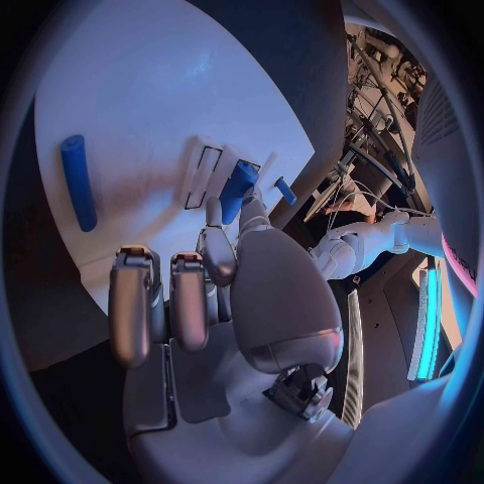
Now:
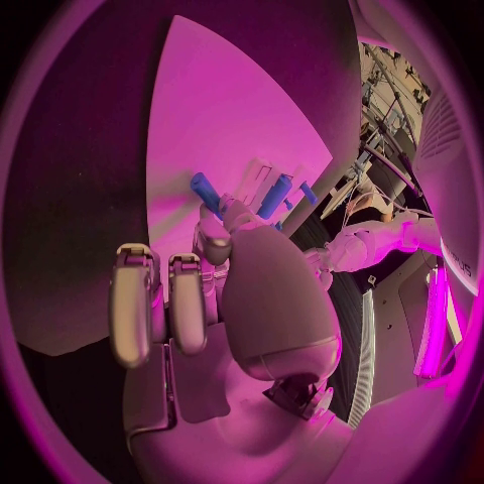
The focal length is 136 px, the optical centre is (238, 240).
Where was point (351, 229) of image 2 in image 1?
[337, 232]
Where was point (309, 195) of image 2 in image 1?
[287, 194]
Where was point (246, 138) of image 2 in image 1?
[176, 106]
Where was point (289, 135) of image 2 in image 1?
[252, 107]
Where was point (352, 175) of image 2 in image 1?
[335, 178]
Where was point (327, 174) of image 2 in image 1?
[309, 173]
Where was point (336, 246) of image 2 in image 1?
[320, 252]
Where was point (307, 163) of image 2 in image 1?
[282, 154]
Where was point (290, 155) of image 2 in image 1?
[257, 138]
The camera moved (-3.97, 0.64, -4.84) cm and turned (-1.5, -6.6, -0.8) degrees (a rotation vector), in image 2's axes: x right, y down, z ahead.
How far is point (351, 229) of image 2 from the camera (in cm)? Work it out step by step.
Same point in image 1: (337, 232)
Lens distortion: too large to triangulate
Estimated depth ≈ 32.6 cm
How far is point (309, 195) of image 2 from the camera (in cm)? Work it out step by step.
Same point in image 1: (287, 194)
Lens distortion: too large to triangulate
Estimated depth ≈ 25.4 cm
